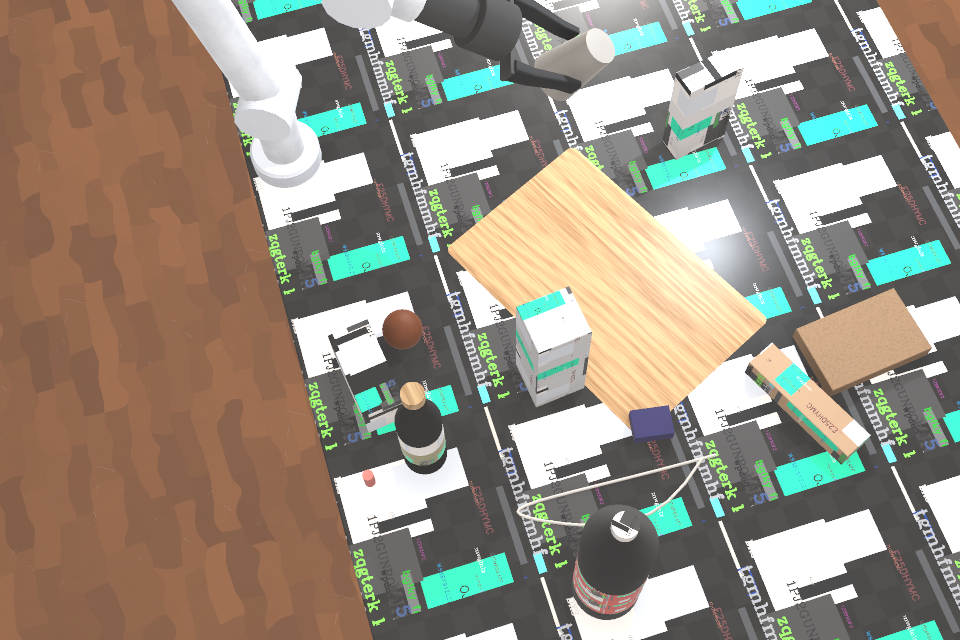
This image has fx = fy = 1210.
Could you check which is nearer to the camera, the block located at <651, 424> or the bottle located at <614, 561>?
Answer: bottle
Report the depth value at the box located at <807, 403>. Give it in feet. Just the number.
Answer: 5.3
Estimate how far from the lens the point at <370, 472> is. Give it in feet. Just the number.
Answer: 5.3
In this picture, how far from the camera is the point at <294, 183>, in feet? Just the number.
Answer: 6.0
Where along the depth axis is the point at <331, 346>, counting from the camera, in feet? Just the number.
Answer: 5.5
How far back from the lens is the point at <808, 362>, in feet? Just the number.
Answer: 5.5
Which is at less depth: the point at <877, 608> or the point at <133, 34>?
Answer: point at <877, 608>
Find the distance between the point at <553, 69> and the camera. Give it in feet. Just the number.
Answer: 5.0
